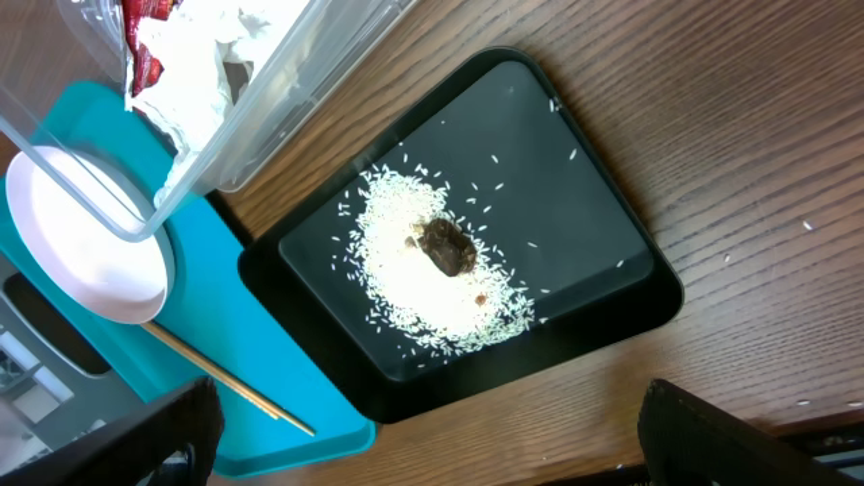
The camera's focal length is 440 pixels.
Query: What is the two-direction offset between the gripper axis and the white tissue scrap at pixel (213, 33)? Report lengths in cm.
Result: left by 13.0 cm; up by 7.7 cm
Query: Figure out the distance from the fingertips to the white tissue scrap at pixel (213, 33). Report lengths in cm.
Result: approximately 26.4 cm
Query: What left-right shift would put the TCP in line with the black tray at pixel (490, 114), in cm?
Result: right by 3.7 cm
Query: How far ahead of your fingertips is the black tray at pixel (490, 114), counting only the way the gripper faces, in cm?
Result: approximately 20.5 cm
